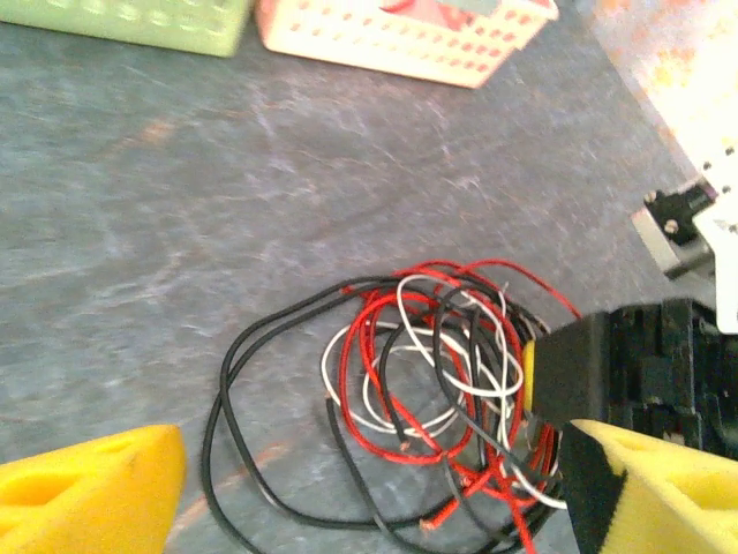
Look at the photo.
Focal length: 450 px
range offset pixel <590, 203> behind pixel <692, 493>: 0.325 m.
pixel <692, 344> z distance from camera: 0.164 m.
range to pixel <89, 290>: 0.184 m.
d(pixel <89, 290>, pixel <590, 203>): 0.382 m.
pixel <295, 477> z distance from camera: 0.188 m.
